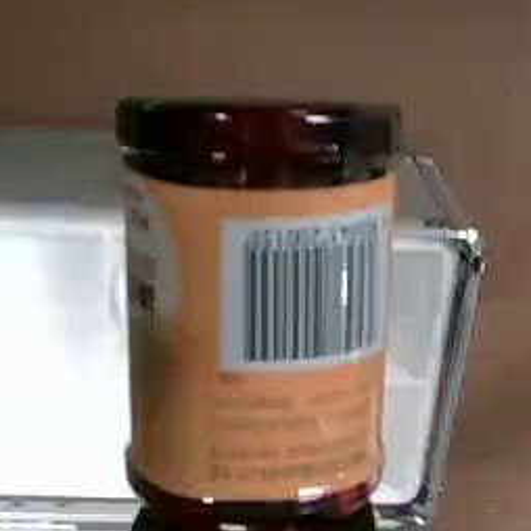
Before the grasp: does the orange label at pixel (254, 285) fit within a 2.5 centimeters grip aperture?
no
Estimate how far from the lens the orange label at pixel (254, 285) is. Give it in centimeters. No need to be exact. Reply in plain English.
The distance from the camera to the orange label at pixel (254, 285) is 11 centimeters.
